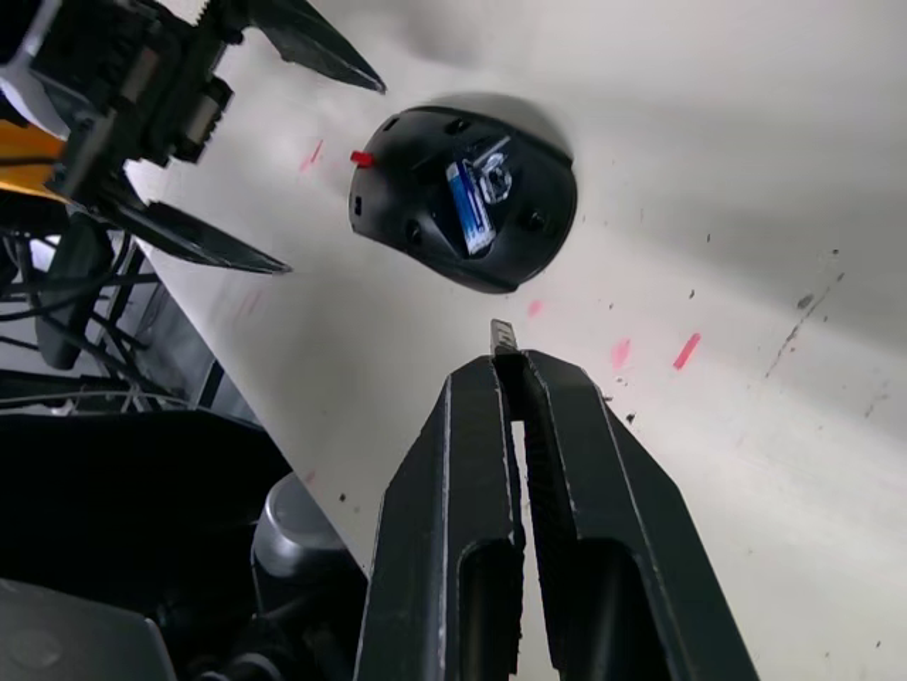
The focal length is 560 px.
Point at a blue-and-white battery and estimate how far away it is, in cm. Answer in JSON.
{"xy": [479, 234], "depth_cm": 19.4}
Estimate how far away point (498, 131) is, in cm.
19.5
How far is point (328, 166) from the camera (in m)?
0.287
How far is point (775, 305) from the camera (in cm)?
14.6
